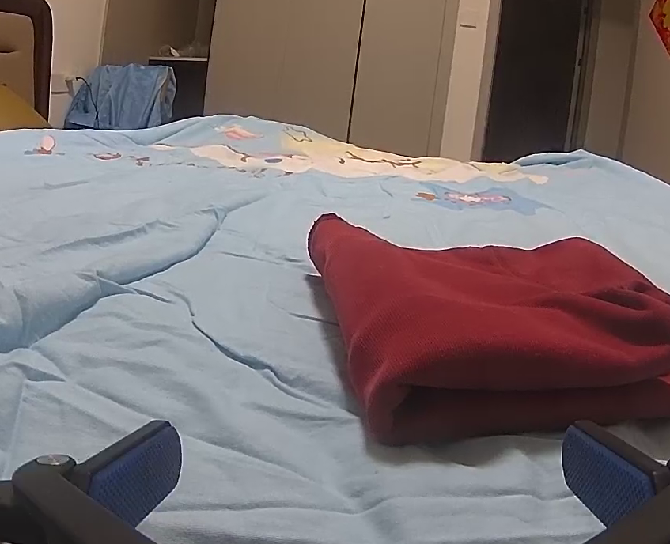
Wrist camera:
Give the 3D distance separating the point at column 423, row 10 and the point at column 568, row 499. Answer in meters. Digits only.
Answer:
2.92
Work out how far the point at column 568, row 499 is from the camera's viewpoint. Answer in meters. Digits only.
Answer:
0.21
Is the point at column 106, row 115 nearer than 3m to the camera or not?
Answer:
yes
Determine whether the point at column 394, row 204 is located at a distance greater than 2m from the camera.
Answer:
no
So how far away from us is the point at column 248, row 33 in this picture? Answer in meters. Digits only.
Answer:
2.91
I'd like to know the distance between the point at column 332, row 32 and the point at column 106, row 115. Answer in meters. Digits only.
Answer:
1.19
